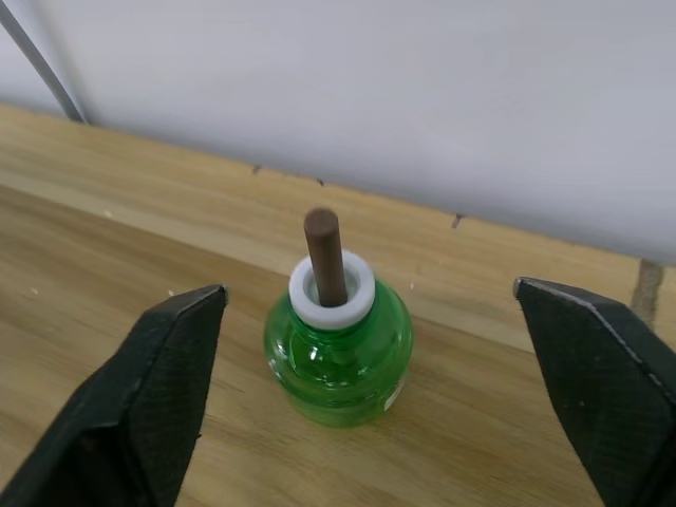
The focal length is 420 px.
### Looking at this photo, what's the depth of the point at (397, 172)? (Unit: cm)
The point at (397, 172) lies at roughly 18.9 centimeters from the camera.

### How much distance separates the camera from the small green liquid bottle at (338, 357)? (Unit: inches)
The small green liquid bottle at (338, 357) has a depth from the camera of 3.7 inches.

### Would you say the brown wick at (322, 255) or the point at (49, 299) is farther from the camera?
Of the brown wick at (322, 255) and the point at (49, 299), the camera is farther from the point at (49, 299).

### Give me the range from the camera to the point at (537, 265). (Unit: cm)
The point at (537, 265) appears at a camera distance of 14.7 centimeters.

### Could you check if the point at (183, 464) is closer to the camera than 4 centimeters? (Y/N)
N

